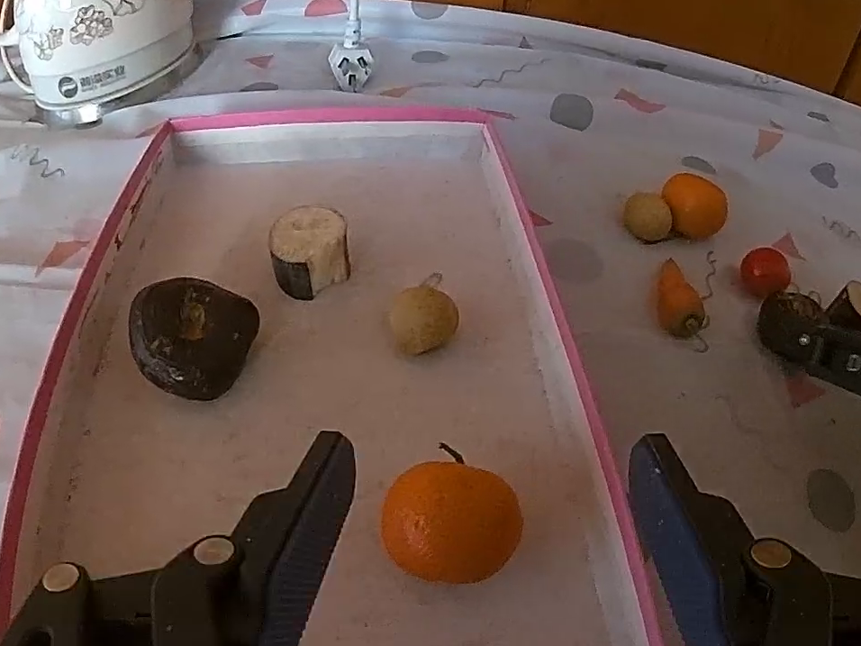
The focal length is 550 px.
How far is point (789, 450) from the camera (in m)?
0.208
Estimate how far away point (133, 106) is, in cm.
30.9
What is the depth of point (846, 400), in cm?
23.4
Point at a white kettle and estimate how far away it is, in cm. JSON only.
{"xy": [101, 23], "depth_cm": 27.2}
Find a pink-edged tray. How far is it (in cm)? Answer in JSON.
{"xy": [557, 316], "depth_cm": 19.8}
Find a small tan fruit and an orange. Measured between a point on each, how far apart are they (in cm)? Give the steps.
Small tan fruit: at (424, 320), depth ≈ 20.0 cm
Orange: at (450, 521), depth ≈ 13.2 cm
Gap across the image ≈ 5.0 cm
Depth gap = 20.0 − 13.2 = 6.8 cm
Straight-line distance = √(gap across the image² + depth gap²) = √(5.0² + 6.8²) = 8.4 cm
